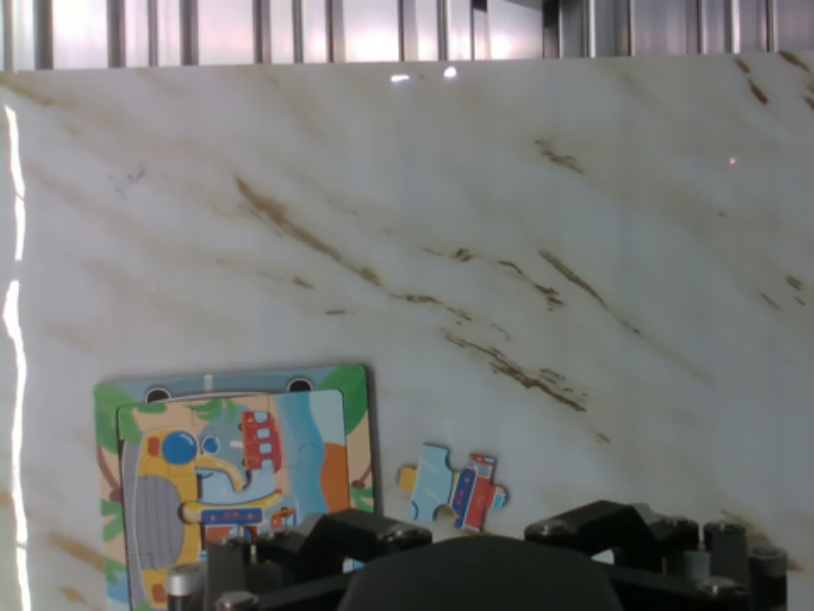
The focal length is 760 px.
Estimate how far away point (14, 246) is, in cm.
41.8
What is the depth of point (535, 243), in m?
0.423
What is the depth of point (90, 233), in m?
0.418
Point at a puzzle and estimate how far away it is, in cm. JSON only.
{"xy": [462, 491], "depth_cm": 42.2}
